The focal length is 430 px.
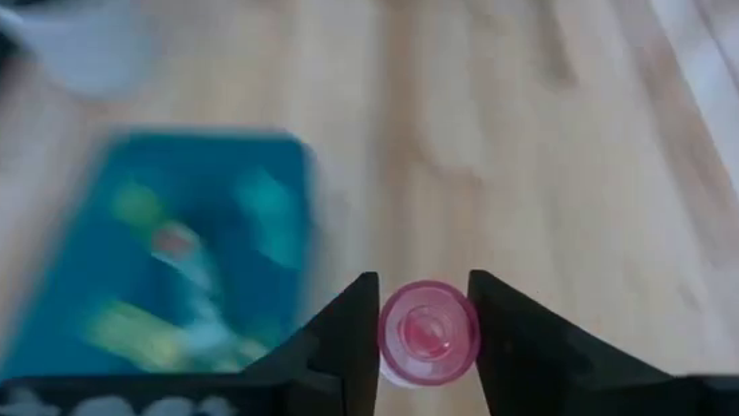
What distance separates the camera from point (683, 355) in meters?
0.235

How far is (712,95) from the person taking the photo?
330 millimetres

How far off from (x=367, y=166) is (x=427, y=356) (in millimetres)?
238

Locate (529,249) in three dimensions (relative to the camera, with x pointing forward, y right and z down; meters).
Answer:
(0.276, 0.104, 0.027)

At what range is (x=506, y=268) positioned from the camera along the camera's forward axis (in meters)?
0.271

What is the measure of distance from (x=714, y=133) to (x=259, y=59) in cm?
37.1

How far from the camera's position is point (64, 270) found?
22.8cm

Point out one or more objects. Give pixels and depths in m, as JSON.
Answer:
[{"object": "basket", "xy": [52, 308], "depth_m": 0.221}, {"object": "pink pill bottle", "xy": [427, 333], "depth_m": 0.091}]

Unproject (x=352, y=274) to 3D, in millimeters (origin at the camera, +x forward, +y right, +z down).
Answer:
(276, -10, 43)

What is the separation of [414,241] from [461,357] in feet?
0.645

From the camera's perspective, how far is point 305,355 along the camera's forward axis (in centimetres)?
6.6

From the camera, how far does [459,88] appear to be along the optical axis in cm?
35.2

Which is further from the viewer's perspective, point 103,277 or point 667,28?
point 667,28

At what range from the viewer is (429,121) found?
337 mm

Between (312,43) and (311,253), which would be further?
(312,43)

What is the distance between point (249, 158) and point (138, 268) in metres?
0.101

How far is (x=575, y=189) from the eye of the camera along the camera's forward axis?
0.296 meters

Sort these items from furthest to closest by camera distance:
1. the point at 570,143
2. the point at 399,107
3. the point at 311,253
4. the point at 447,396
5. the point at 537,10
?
the point at 537,10 → the point at 399,107 → the point at 570,143 → the point at 311,253 → the point at 447,396
